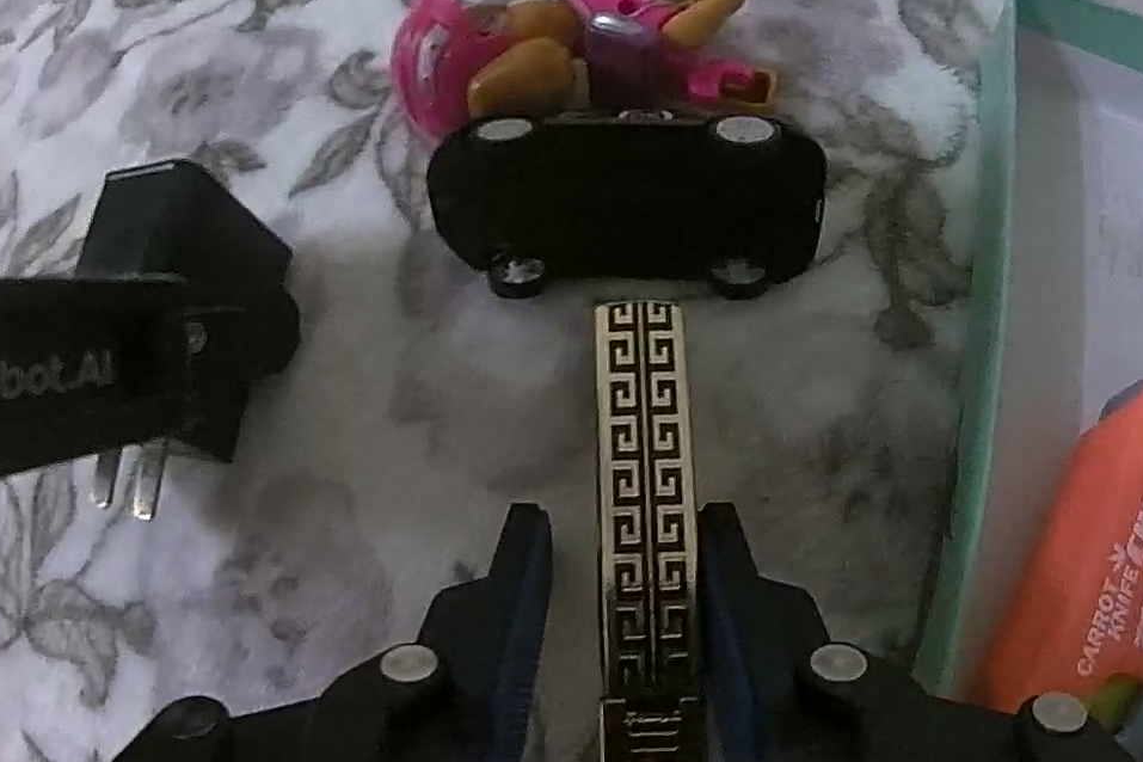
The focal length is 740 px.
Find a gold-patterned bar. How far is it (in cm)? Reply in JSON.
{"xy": [645, 459], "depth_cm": 11.1}
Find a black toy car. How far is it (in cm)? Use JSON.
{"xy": [632, 195], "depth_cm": 12.7}
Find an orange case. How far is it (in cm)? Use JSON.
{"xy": [1102, 604], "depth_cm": 8.9}
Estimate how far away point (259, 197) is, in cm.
16.6
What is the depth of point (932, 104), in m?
0.160
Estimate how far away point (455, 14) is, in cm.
13.7
